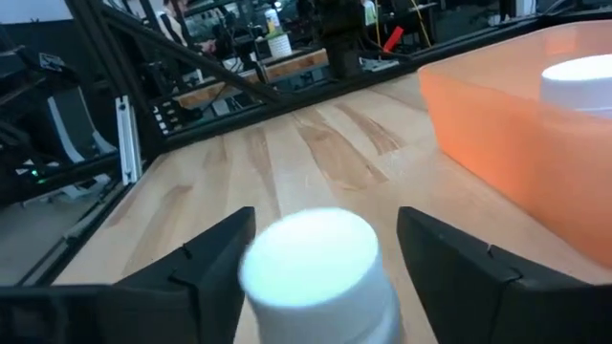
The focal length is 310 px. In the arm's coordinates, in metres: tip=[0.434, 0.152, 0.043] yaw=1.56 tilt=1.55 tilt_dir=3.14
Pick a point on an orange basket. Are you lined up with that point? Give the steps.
Orange basket: at (534, 146)
Where the gripper would land if lowered straight down: (374, 335)
Gap right in the image ≈ 0.097 m
Gap up in the image ≈ 0.045 m
Image right, in the arm's axes = (cos(yaw), sin(yaw)) = (cos(1.56), sin(1.56)) = (0.011, 1.000)
Image up, in the arm's axes = (-sin(yaw), cos(yaw)) = (-1.000, 0.011)
Move = gap right × image right + gap up × image up = 0.097 × (0.011, 1.000) + 0.045 × (-1.000, 0.011) = (-0.044, 0.097) m
New position = tip + move = (0.434, 0.152) + (-0.044, 0.097) = (0.390, 0.249) m
Length of the move = √((-0.044)² + 0.097²) = 0.107 m
Lined up (within 0.02 m)? 0.107 ≥ 0.02, so no
